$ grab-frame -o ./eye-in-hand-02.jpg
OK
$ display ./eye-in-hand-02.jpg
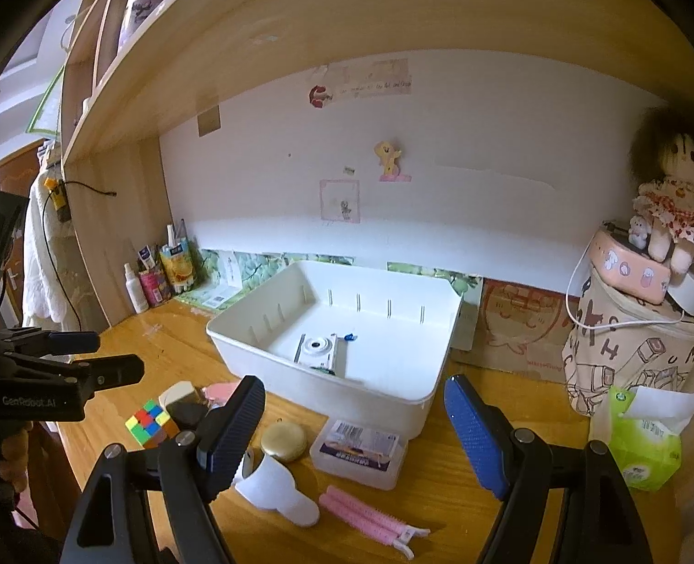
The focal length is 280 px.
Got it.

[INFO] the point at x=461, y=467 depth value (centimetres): 23.2
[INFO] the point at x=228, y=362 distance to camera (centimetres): 36.8
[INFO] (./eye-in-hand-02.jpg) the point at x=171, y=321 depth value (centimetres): 55.6
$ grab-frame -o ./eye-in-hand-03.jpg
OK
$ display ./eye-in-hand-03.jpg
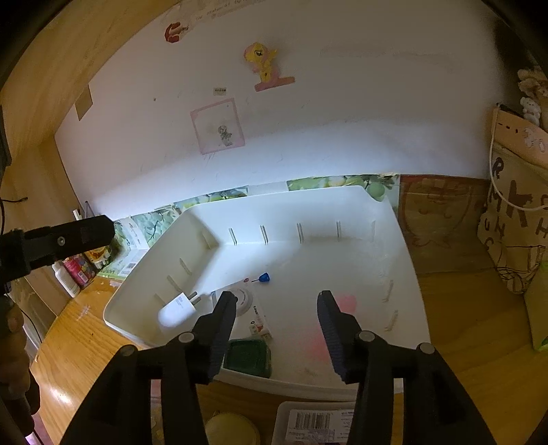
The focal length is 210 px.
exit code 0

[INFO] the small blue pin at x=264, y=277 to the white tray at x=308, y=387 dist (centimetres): 19.4
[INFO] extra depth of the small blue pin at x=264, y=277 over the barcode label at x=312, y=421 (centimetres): 17.1
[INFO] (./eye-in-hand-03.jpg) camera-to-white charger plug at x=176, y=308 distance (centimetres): 24.3
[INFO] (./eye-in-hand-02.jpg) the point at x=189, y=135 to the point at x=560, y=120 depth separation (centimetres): 29.6
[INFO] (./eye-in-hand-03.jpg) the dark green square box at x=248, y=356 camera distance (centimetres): 16.0
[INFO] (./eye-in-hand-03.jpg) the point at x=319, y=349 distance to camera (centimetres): 19.2
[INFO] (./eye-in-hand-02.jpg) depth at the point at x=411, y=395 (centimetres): 33.1
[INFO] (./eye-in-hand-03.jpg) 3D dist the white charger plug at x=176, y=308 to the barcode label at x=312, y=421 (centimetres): 20.8
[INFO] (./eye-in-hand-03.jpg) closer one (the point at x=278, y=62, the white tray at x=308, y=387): white tray at x=308, y=387
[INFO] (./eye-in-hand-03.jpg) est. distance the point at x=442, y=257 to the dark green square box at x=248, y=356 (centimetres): 28.0
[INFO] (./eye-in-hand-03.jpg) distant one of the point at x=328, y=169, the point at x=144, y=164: point at x=144, y=164
